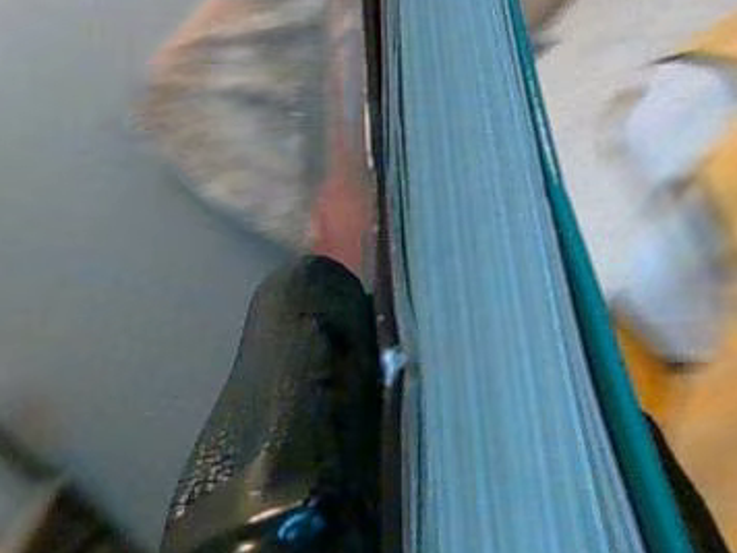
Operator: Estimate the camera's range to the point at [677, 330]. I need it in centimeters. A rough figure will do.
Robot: 35 cm
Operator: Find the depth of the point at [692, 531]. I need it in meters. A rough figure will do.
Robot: 0.07 m
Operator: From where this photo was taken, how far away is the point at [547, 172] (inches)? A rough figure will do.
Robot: 3 in
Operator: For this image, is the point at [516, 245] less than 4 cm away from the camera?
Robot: nope
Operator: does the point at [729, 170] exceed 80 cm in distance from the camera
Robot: nope
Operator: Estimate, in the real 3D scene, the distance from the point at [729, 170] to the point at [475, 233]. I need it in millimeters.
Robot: 336 mm
